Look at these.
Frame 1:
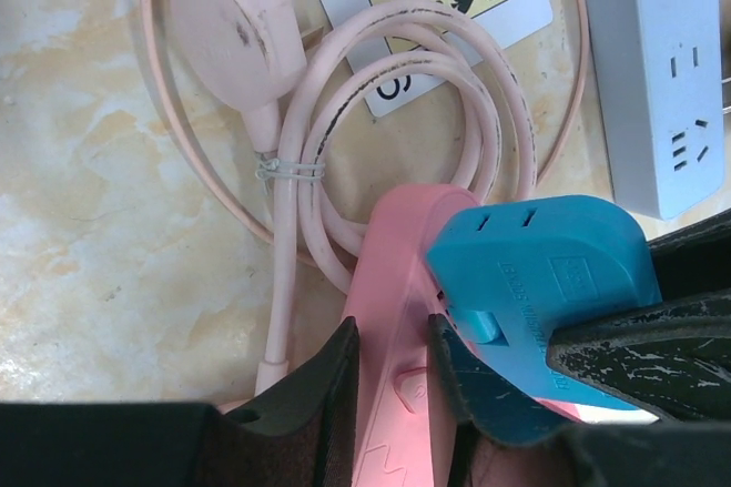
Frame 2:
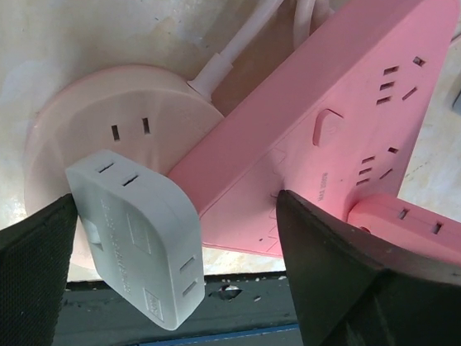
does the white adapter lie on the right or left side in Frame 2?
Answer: left
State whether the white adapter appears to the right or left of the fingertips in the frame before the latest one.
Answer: right
